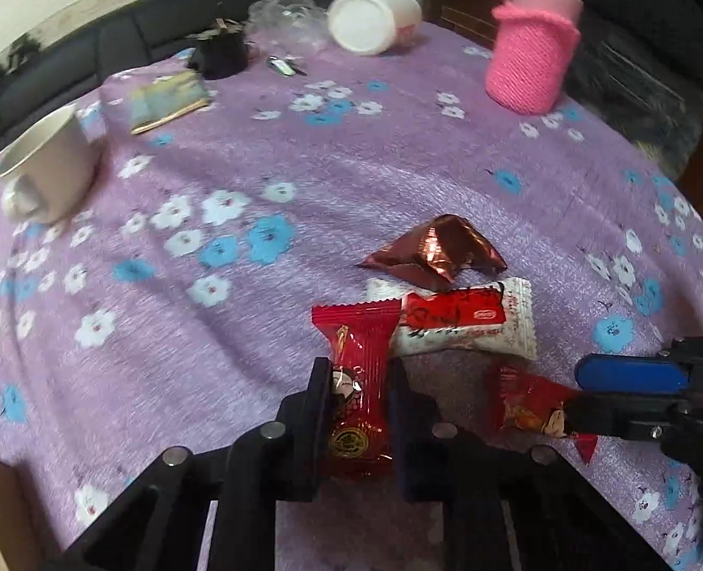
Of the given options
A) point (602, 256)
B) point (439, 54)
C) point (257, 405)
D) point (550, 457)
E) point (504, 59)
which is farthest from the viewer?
point (439, 54)

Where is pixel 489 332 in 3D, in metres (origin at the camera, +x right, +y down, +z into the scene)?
(0.058, 0.020, 0.129)

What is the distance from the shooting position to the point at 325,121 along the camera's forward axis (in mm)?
231

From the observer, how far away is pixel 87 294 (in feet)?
0.46

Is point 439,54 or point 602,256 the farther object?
point 439,54

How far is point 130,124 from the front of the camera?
0.769ft

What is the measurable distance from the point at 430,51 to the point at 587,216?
0.30 metres

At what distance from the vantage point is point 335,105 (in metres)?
0.25

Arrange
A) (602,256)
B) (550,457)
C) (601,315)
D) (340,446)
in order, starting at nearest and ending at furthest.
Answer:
1. (550,457)
2. (340,446)
3. (601,315)
4. (602,256)

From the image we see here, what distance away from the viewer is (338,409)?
4.10 inches

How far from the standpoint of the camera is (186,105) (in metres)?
0.25

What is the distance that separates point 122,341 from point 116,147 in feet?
0.58

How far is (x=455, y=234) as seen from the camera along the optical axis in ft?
0.43

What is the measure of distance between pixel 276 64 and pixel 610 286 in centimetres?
36.9

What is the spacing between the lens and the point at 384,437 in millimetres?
101

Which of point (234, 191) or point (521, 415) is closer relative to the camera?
point (521, 415)

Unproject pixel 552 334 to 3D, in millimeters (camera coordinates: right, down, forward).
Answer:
(102, 25, 143)

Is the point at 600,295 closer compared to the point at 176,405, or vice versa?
the point at 176,405

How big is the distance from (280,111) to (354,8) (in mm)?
181

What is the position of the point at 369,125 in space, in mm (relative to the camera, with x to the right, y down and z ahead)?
(14, -122, 230)

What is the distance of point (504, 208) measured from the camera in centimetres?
18.7

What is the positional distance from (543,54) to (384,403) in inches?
12.52

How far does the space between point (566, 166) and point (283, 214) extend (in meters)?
0.23
